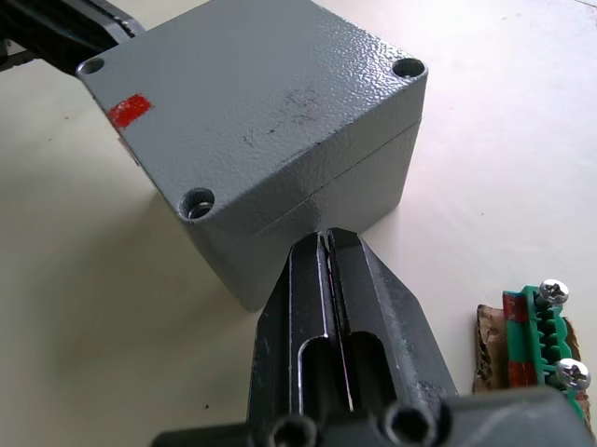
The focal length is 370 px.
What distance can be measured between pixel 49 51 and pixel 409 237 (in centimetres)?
14.1

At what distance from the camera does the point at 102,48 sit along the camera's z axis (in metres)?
0.12

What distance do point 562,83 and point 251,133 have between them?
0.516ft

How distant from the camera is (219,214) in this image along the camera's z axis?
0.07m

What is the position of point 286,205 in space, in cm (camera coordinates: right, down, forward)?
(-0.3, -0.4, 8.4)

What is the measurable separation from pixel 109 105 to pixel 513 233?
0.429ft

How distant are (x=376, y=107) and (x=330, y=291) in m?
0.04

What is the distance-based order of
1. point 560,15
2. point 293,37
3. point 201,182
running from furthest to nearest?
point 560,15, point 293,37, point 201,182

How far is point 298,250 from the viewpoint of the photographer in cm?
9.3

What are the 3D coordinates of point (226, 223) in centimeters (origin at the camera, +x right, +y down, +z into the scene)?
(-1.5, 0.1, 7.6)

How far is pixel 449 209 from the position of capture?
13.1 centimetres

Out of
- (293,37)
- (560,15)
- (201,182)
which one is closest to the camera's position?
(201,182)

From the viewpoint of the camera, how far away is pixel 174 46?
10.4 cm

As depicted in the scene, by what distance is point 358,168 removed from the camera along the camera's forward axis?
9.4 centimetres

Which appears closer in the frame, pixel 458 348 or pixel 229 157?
pixel 229 157

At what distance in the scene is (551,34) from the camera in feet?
0.59

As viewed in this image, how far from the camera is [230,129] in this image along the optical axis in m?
0.08

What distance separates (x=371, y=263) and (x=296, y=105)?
40 millimetres

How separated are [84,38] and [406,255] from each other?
0.13m

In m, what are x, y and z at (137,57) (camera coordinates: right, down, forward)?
(-0.046, -0.046, 0.102)

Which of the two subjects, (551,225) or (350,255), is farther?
(551,225)

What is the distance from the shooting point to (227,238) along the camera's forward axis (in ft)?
0.26
